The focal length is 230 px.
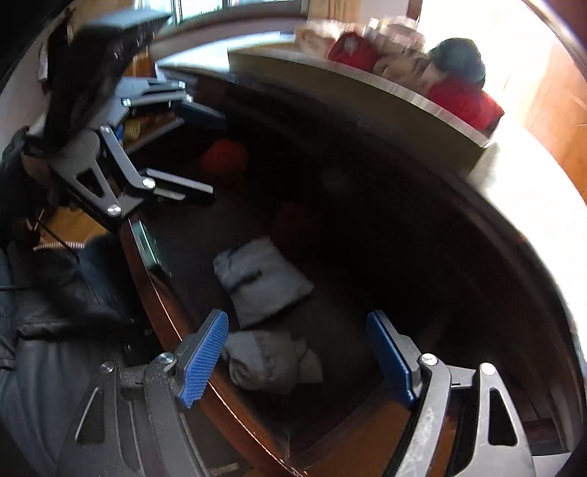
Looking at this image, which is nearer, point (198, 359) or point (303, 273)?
point (198, 359)

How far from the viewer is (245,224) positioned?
1.046ft

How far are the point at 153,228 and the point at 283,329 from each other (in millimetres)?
254

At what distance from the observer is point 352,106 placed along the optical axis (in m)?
0.153

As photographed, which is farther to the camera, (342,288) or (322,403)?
(342,288)

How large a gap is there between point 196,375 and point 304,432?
199 millimetres

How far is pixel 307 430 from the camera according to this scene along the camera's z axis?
192mm

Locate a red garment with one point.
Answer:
(223, 156)

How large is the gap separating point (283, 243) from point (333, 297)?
9.4 cm

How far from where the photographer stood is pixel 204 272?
279mm

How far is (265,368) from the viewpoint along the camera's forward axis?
211 mm

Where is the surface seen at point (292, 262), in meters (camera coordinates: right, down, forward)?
(-0.006, 0.016, 0.288)

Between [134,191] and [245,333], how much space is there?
0.609 ft

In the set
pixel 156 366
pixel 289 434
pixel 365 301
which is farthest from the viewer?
pixel 365 301

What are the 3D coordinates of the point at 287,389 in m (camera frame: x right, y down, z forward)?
(-0.011, 0.152, 0.211)

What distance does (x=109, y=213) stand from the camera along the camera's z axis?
92 mm

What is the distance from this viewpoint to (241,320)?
0.246m

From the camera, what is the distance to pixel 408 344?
0.276 ft
